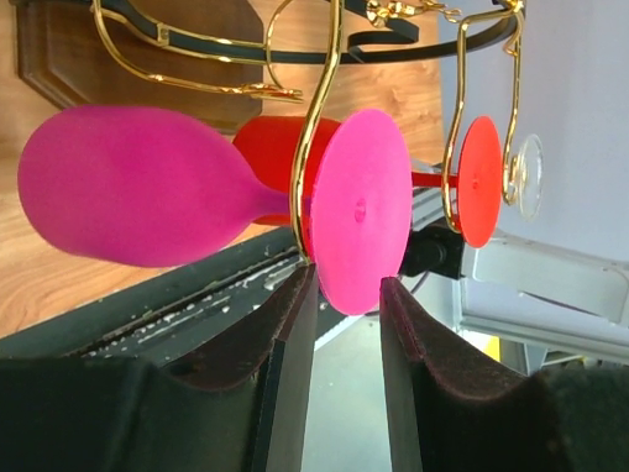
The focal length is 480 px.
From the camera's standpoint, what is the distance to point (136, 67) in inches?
14.75

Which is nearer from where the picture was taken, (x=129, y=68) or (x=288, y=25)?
(x=129, y=68)

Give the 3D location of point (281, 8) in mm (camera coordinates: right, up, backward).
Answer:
(-30, 204, -425)

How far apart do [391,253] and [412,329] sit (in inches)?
4.10

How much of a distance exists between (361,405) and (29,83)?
0.58 metres

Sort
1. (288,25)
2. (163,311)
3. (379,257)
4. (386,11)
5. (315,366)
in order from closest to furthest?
(379,257), (386,11), (163,311), (288,25), (315,366)

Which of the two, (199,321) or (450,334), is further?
(199,321)

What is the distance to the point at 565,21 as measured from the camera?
0.71 m

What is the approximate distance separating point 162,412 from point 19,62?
0.36 m

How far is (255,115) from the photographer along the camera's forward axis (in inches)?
19.15

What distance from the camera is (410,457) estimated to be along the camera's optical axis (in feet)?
0.23

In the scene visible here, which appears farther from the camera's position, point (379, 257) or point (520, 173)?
point (520, 173)

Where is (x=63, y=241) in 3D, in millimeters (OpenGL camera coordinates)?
(-122, -2, -243)

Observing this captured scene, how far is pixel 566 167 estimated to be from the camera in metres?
0.77

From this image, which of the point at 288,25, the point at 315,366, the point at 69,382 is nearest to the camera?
the point at 69,382

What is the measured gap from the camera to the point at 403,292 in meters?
0.12

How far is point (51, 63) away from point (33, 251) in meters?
0.13

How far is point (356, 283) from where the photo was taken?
0.18 metres

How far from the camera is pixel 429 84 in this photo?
0.78 m

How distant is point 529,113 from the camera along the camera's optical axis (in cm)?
78.4

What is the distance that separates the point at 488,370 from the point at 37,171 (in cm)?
23.0

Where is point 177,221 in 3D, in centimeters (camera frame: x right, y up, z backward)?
(-5.6, 0.6, -20.2)

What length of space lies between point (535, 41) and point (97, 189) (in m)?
0.76
